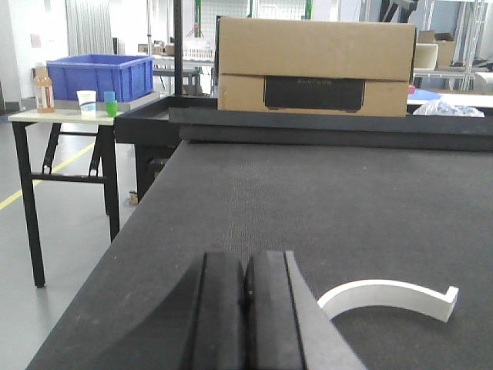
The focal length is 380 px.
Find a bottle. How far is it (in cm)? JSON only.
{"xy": [43, 85], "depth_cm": 134.5}
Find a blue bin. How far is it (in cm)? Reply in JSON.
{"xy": [125, 75], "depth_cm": 146.7}
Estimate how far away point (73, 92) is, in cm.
145.6
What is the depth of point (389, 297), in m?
0.363
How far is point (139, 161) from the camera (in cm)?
142.3
